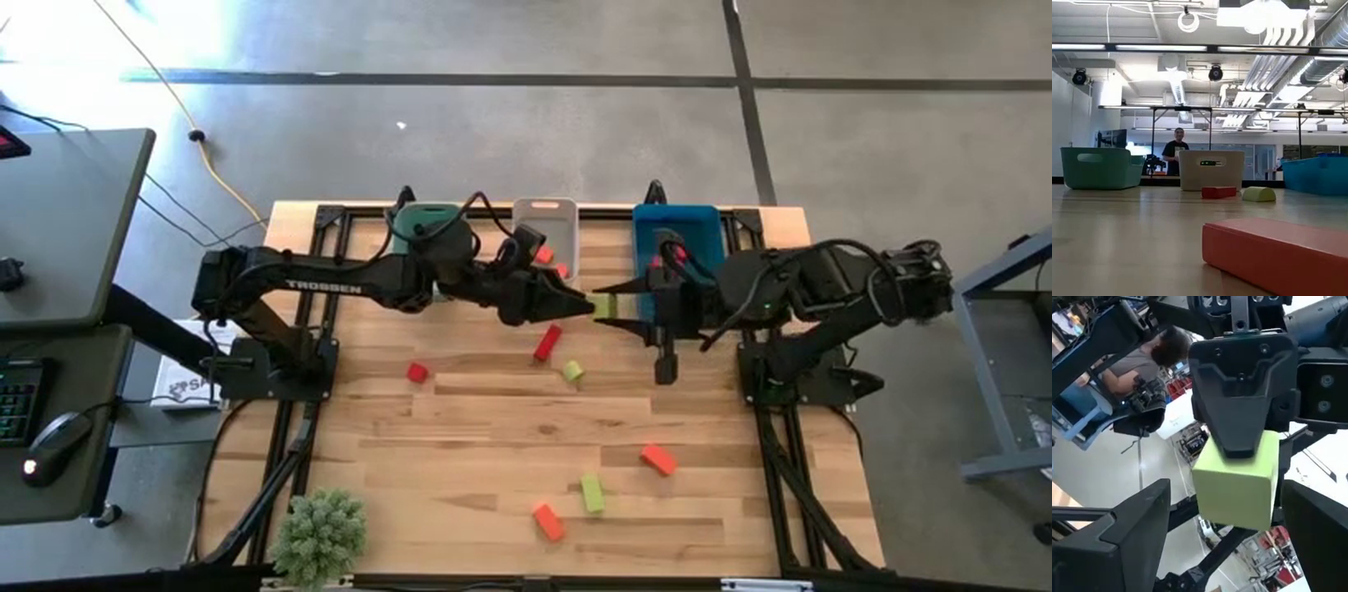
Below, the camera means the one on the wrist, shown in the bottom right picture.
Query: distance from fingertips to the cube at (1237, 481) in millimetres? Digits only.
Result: 16
